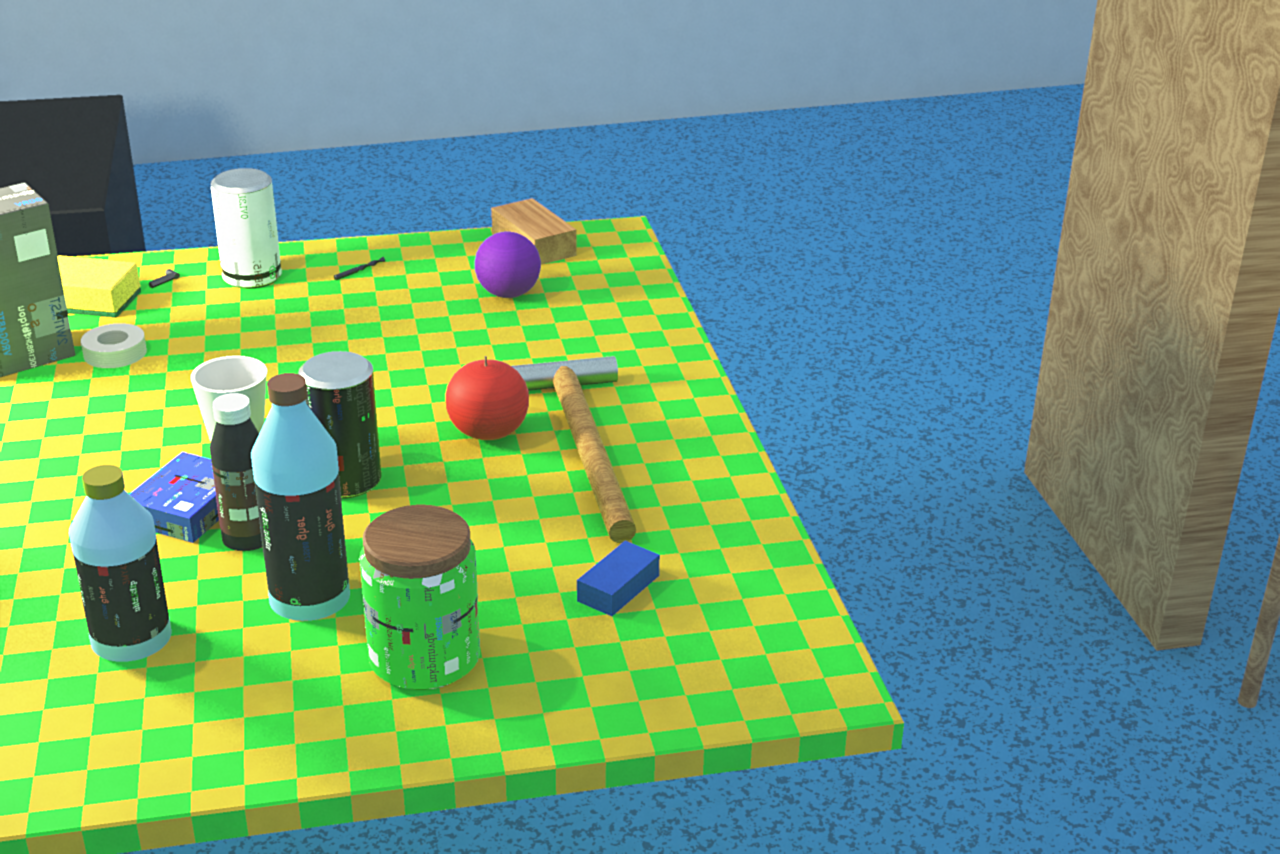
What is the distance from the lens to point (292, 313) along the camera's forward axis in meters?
1.86

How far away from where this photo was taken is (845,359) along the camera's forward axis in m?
3.50

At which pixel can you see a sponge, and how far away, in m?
[98,285], 1.829 m

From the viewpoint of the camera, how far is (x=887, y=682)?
260.6 cm

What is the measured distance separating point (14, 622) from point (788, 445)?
6.529 ft

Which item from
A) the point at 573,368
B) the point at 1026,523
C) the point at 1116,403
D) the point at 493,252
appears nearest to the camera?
the point at 573,368

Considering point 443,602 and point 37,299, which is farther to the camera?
point 37,299

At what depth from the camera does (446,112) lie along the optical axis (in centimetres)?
449.3

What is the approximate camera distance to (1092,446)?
283.3 centimetres

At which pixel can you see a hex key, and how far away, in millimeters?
(164, 278), 1915 millimeters

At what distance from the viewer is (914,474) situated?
3.12m

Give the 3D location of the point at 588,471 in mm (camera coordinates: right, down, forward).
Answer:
(-48, 41, 1557)

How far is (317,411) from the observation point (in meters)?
1.50

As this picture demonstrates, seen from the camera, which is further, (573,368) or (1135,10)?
(1135,10)

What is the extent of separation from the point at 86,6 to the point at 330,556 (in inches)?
124.61

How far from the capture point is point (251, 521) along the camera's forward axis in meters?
1.46

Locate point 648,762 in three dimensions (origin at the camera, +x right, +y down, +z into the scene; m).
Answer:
(0.006, 0.251, 1.260)

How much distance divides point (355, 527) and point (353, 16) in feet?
10.02

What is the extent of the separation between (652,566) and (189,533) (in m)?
0.41
